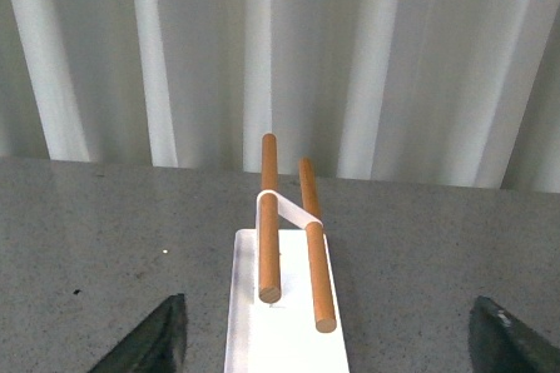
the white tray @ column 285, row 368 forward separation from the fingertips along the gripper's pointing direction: 230 mm.
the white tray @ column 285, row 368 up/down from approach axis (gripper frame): 267 mm down.
